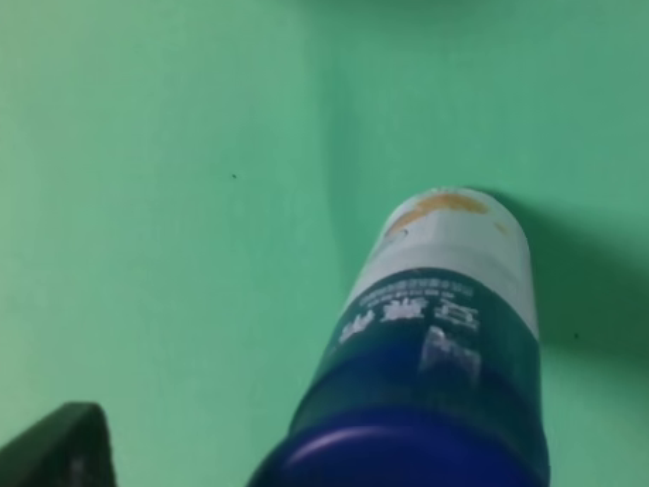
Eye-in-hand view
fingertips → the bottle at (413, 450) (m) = 0.004
